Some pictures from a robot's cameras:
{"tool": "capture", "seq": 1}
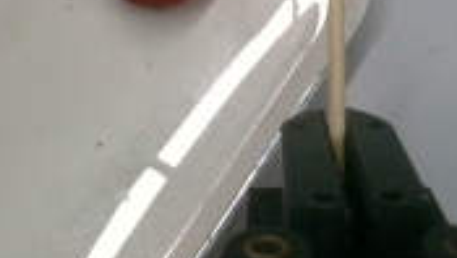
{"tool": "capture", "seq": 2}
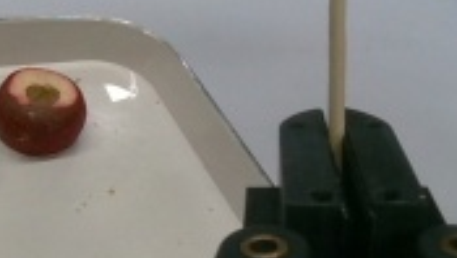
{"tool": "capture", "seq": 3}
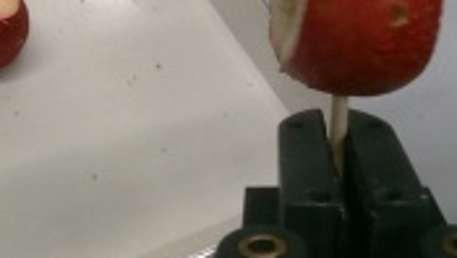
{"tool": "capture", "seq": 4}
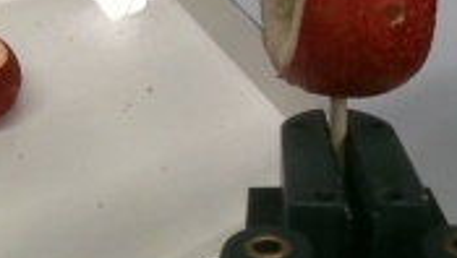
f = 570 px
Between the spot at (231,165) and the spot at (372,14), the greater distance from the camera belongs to the spot at (231,165).
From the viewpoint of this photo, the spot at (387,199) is 0.078m away.
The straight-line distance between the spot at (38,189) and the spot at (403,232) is 0.128m.
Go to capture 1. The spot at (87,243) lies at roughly 0.142m from the camera.
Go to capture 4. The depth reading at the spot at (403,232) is 0.076m.
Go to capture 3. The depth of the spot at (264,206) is 0.087m.
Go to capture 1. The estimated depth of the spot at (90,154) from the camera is 0.146m.
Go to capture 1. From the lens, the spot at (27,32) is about 0.155m away.
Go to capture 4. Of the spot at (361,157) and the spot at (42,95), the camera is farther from the spot at (42,95).
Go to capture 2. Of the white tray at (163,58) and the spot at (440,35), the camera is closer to the white tray at (163,58).
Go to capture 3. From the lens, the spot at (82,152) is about 0.171m away.
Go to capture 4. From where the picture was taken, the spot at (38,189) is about 0.176m away.
